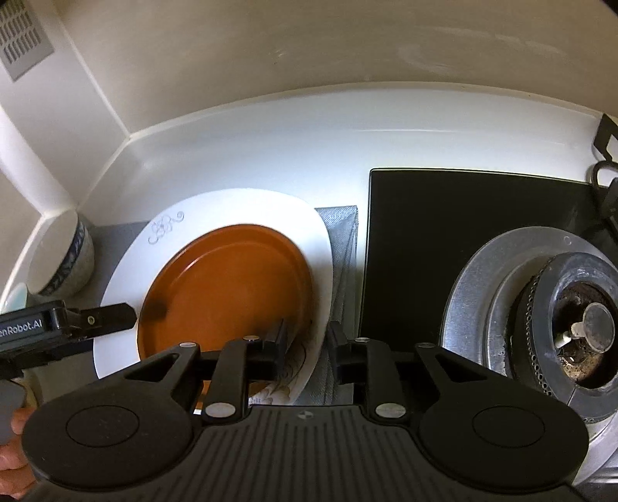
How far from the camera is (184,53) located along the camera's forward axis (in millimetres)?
256

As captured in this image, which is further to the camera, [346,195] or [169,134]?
[169,134]

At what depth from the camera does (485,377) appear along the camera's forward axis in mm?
64

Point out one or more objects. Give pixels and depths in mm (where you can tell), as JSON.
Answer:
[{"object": "white plate", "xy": [321, 239]}, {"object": "orange plate", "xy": [228, 290], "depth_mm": 213}, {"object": "gas burner", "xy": [579, 328]}]

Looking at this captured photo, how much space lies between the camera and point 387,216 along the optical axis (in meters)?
0.225

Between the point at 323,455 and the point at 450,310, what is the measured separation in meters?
0.153

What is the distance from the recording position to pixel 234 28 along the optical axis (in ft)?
0.751

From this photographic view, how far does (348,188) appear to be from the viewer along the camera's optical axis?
255 mm

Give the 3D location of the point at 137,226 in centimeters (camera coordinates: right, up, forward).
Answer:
(-19.5, 3.7, 29.6)

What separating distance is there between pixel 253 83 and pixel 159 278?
23.7 centimetres

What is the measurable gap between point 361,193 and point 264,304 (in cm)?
12.8

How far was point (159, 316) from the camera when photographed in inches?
8.44

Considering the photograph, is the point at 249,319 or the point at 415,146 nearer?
the point at 249,319

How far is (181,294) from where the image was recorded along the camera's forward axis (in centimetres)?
22.3

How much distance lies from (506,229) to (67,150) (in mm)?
496

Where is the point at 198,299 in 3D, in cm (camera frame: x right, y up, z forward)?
(-8.4, -3.3, 21.6)

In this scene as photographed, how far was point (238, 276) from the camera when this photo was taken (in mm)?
216

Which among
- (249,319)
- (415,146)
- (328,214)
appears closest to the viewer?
(249,319)
